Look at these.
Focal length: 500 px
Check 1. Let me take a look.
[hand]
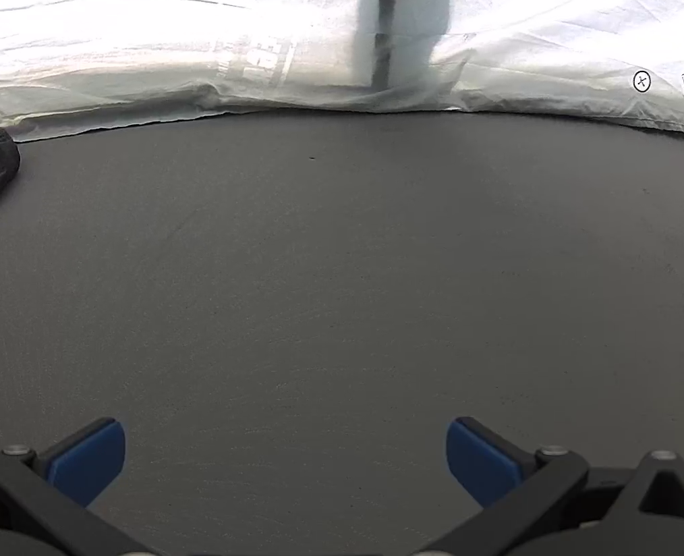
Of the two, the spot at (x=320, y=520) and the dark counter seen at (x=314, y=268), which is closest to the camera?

spot at (x=320, y=520)

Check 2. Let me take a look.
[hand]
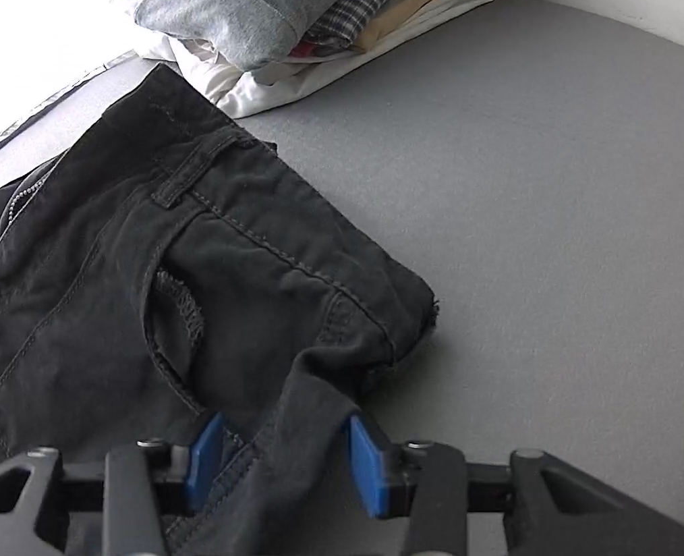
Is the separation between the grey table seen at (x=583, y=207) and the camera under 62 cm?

Yes.

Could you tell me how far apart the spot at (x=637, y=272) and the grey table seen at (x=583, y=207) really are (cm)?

5.2

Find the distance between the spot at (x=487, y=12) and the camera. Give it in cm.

44.0

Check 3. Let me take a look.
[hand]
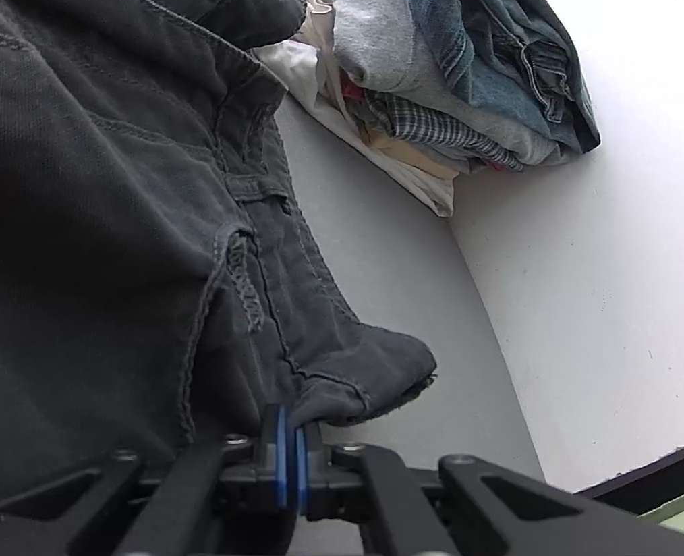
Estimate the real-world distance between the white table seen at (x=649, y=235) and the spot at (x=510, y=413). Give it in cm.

24.4

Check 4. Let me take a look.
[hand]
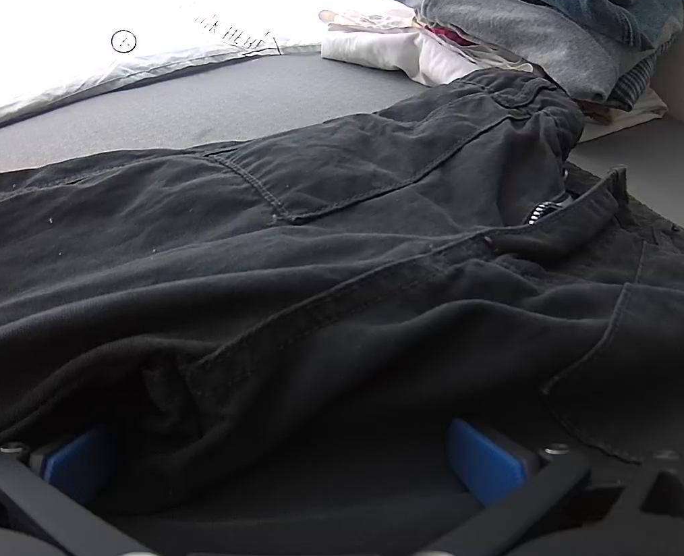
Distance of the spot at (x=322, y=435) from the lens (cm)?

13.1

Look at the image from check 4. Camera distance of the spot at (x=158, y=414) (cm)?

11.2

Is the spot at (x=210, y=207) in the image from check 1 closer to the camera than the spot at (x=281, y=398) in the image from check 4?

No.

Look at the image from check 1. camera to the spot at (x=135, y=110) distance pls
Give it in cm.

45.2

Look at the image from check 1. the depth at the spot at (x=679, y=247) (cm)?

39.3

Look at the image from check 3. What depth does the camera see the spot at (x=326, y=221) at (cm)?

29.2

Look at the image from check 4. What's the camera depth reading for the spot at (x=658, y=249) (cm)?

21.5

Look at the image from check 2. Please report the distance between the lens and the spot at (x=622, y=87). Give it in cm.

32.0

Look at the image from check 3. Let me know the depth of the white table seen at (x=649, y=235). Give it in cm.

46.9

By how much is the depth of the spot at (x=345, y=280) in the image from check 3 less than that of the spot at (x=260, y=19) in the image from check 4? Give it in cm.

28.8

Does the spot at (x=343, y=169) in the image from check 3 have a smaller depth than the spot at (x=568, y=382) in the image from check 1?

No.

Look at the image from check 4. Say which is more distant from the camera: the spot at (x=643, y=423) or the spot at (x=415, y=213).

spot at (x=415, y=213)

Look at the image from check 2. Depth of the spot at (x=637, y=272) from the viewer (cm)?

22.0

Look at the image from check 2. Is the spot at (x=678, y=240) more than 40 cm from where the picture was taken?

No.

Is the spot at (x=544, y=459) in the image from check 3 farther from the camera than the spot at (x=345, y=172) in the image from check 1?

Yes.

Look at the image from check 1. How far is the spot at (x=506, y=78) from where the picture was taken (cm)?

49.3

